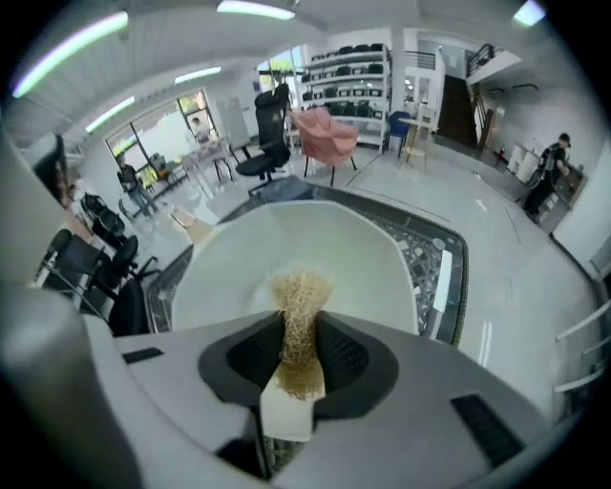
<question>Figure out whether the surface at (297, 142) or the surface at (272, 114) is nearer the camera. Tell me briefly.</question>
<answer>The surface at (272, 114), it seems.</answer>
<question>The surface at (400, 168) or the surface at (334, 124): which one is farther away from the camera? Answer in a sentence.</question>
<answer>It's the surface at (400, 168).</answer>
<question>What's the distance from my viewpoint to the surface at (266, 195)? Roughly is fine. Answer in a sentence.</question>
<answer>I'd estimate 45 centimetres.</answer>
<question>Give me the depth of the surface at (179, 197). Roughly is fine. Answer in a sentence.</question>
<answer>I'd say 276 centimetres.</answer>
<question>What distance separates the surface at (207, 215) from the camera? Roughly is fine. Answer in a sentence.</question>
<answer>I'd say 189 centimetres.</answer>
